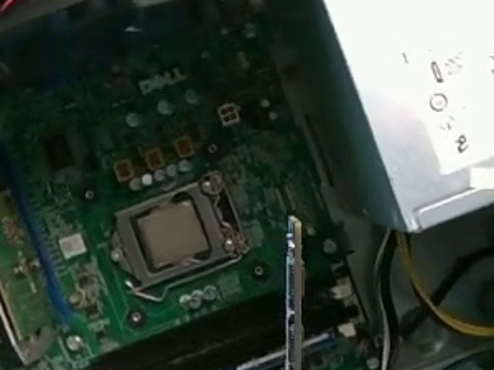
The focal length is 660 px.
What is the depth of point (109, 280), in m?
0.374
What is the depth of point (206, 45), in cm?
37.2
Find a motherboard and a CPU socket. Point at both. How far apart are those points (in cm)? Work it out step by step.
Motherboard: at (84, 222), depth ≈ 37.3 cm
CPU socket: at (180, 234), depth ≈ 36.9 cm
Difference across the image ≈ 5.5 cm
Depth difference = 37.3 - 36.9 = 0.4 cm
Straight-line distance = √(difference across the image² + depth difference²) = √(5.5² + 0.4²) = 5.5 cm
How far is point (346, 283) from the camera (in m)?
0.362
